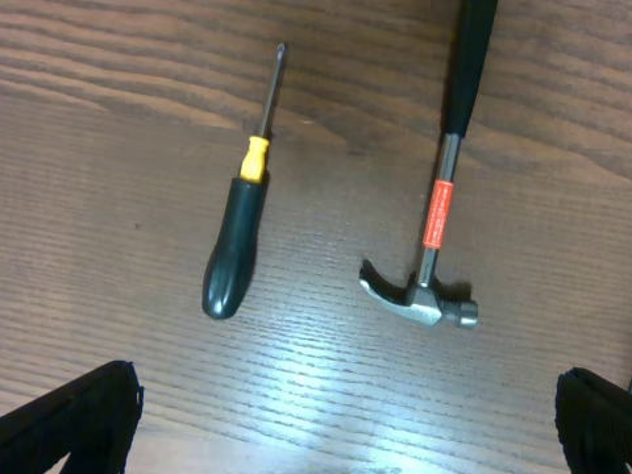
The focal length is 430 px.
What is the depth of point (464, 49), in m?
0.222
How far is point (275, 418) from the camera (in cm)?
25.2
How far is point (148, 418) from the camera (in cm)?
25.4
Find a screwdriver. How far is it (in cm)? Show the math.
Pixel: (238, 237)
Edges: (217, 319), (286, 45)
Size in the image = √((286 - 217)² + (319 - 45)²) = 283 px
Real size ≈ 15.3 cm
Distance from the camera = focal length · real size / size in the image = 430 · 15.3 / 283 = 23.2 cm
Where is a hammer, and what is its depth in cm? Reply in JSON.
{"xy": [432, 257], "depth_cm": 22.8}
